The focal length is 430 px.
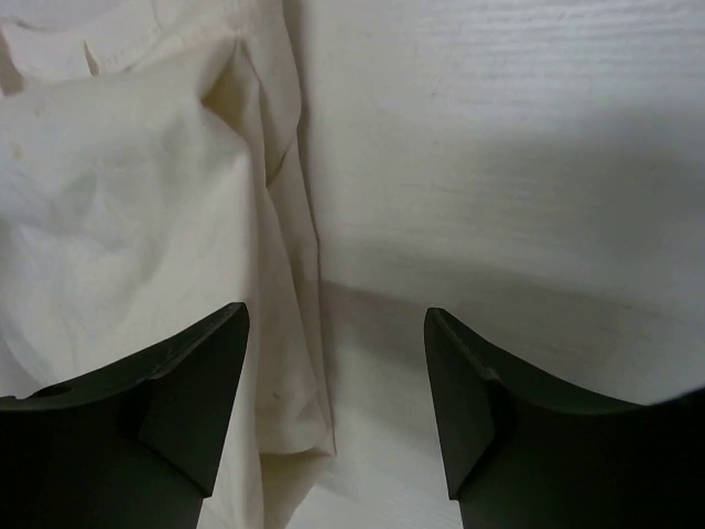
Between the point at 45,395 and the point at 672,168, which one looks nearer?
the point at 45,395

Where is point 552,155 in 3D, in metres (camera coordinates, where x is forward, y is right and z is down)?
(0.130, 0.061, -0.035)

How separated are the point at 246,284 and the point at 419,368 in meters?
0.078

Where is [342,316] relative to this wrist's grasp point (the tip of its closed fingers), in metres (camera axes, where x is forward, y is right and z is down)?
(0.042, 0.002, 0.004)

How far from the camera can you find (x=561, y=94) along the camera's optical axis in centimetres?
12.4

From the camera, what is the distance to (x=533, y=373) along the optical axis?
90mm

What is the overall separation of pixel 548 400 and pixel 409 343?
0.107m

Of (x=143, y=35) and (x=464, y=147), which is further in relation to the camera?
(x=143, y=35)

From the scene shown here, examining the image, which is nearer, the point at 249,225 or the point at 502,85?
the point at 502,85

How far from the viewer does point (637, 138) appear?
118 millimetres

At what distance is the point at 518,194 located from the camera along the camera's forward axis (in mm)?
138

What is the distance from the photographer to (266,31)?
156 mm

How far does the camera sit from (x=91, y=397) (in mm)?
70

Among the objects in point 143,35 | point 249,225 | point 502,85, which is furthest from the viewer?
point 143,35

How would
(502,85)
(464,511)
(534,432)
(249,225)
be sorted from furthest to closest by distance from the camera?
(249,225) → (502,85) → (464,511) → (534,432)

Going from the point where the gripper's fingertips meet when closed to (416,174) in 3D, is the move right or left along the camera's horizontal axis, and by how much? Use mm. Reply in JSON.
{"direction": "right", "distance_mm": 29}

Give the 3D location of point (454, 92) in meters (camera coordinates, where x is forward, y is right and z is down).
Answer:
(0.138, 0.033, -0.058)

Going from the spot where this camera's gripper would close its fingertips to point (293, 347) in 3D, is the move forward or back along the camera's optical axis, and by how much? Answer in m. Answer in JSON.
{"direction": "forward", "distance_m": 0.034}

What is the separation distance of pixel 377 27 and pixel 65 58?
0.609ft

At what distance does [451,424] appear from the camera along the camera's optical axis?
4.39 inches

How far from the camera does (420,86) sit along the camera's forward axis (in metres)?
0.143

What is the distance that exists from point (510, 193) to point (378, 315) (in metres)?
0.073

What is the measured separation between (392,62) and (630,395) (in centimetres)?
13.6

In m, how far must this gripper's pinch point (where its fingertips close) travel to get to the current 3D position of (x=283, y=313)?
0.037

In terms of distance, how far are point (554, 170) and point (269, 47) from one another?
0.108 meters

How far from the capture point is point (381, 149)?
0.516ft

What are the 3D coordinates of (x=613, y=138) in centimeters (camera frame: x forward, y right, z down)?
(12.1, 7.4, -3.8)
